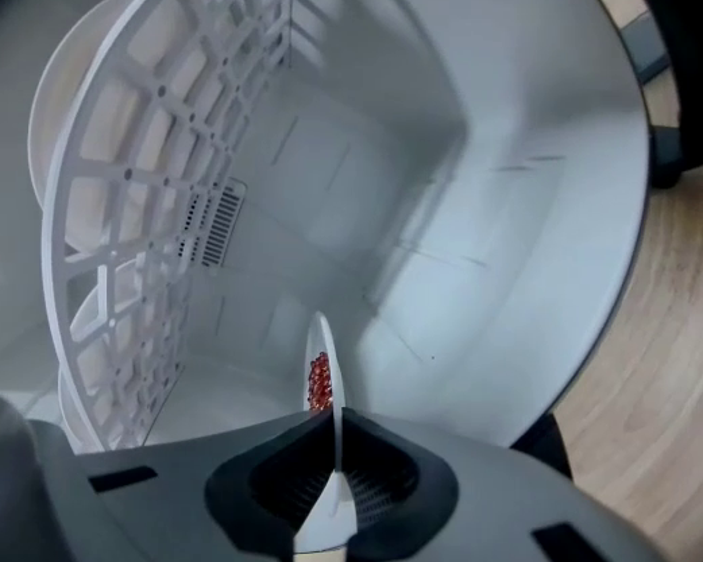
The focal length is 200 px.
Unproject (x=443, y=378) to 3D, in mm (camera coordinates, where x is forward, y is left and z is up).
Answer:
(90, -47, -47)

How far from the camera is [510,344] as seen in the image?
0.070m

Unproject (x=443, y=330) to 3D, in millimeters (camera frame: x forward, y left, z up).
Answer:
(103, -50, -26)

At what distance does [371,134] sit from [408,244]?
0.127 metres

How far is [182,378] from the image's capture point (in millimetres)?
181

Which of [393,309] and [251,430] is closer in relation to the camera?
[251,430]

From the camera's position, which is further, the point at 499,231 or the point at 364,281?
the point at 364,281

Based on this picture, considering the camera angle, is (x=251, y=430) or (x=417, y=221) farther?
(x=417, y=221)

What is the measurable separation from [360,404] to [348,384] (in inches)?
0.99

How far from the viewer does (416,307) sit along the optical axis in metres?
0.129

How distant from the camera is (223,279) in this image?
201mm

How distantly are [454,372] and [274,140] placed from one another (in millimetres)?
236

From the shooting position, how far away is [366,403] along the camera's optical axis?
5.04 inches

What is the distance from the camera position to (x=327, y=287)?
0.229 m

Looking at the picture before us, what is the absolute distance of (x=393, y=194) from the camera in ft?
0.689

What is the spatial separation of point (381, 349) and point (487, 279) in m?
0.085

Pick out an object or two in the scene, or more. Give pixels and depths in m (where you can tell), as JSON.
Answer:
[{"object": "white fridge", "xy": [448, 192], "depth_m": 0.144}, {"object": "white grid shelf", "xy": [154, 202]}]

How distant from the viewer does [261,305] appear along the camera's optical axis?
0.719 ft
